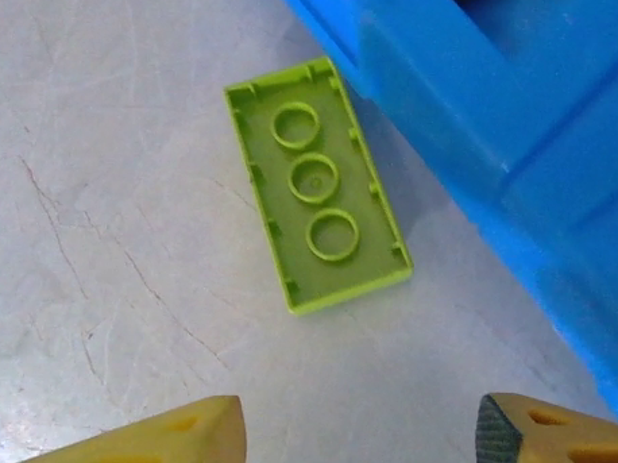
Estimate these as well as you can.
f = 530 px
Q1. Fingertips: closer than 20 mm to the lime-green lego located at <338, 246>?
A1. no

